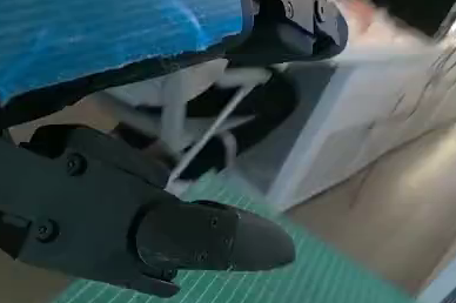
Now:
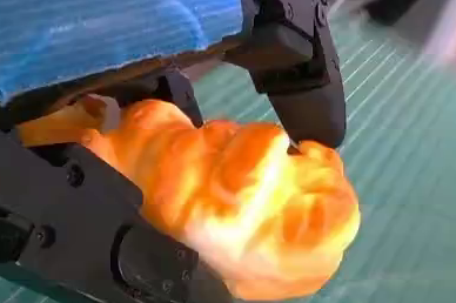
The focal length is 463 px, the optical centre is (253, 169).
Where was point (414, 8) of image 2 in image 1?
[273, 135]
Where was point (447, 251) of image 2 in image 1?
out of view
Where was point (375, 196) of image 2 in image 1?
out of view
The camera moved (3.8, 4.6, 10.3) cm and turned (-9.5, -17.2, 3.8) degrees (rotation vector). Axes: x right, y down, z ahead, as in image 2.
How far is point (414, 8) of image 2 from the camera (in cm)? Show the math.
In image 1: (273, 135)
Lens distortion: small
Without the rotation = (273, 135) rotated by (9.5, 17.2, -3.8) degrees = (416, 45)
Disparity in y = 45 - 8 = 37 px
Pixels from centre = 45 - 169 = -124 px
Depth = (focal length * move down - pixels from centre * move ahead) / disparity = (463 * 4.6 - (-124) * 10.3) / 37 = (2129.8 - (-1277.2)) / 37 = 3407 / 37 = 92.1 cm
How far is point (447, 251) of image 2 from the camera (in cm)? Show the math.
In image 1: out of view, so can't triangulate
Depth by eye: about 23.6 cm
